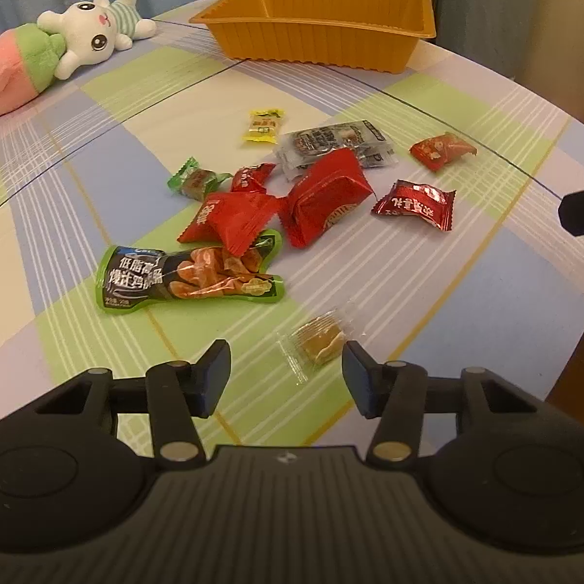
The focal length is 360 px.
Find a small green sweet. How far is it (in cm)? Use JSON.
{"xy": [193, 180], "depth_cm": 25.3}
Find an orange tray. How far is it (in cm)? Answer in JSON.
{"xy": [320, 44], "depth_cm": 34.2}
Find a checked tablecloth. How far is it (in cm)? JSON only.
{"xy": [4, 263], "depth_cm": 24.3}
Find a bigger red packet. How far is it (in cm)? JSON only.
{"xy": [325, 197], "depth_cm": 21.4}
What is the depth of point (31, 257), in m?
0.244
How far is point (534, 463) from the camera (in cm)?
4.7
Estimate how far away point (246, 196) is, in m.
0.213
